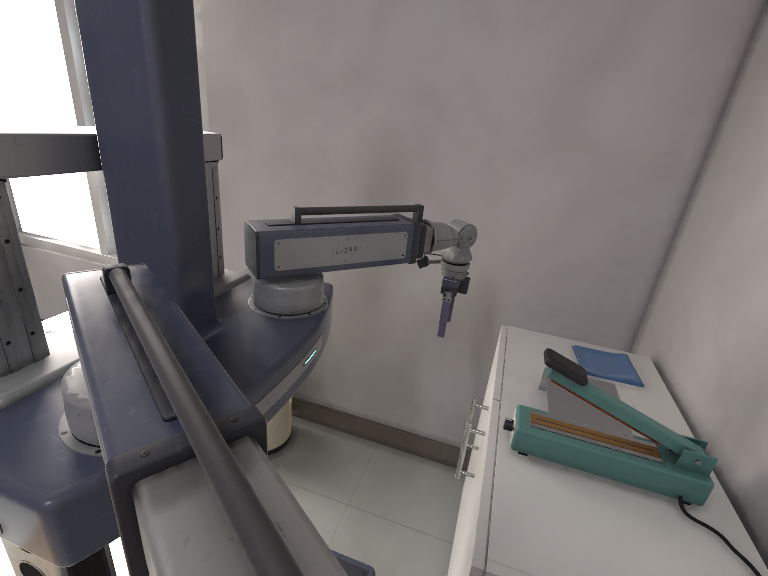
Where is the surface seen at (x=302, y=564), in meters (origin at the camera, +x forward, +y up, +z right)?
(0.188, -0.130, -0.038)

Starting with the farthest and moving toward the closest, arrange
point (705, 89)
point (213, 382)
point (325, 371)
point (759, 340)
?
point (325, 371) → point (705, 89) → point (759, 340) → point (213, 382)

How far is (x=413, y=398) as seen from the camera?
1.693 m

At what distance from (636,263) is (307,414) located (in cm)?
148.5

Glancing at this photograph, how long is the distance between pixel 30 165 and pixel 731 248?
125.6 centimetres

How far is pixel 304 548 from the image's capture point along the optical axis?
0.195 metres

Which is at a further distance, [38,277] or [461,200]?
[38,277]

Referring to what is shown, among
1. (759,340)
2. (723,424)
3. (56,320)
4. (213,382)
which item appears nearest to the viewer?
(213,382)

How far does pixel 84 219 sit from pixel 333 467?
1759mm

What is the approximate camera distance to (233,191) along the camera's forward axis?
1623 millimetres

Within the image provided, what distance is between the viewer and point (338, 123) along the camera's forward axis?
1395mm

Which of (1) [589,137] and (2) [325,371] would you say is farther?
(2) [325,371]

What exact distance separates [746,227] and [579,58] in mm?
620

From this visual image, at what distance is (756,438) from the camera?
693 mm

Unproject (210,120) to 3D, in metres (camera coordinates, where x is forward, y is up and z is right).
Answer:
(1.546, 0.645, -0.668)

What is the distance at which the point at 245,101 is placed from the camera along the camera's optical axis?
147.5 cm

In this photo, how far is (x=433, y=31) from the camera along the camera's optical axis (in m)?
1.209

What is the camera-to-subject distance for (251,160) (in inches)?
61.01

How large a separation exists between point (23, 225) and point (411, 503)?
2495 mm

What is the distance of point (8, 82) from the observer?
1901mm

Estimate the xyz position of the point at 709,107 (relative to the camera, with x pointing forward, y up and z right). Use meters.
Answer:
(1.069, 0.480, 0.866)

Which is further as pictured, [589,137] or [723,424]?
[589,137]

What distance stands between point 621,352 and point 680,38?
848mm
